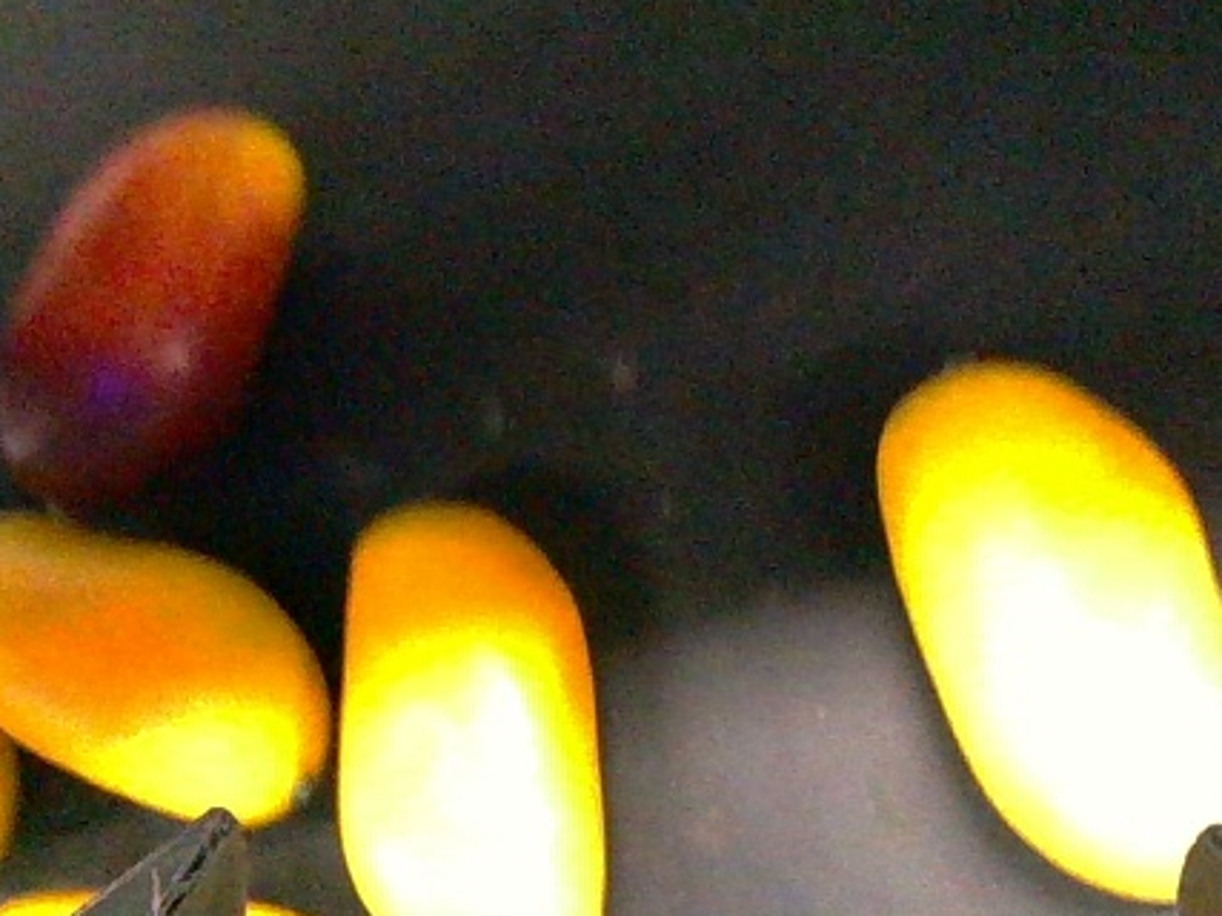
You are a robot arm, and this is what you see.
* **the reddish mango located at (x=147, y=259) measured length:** 11.9 cm
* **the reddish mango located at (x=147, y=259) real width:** 6.6 cm
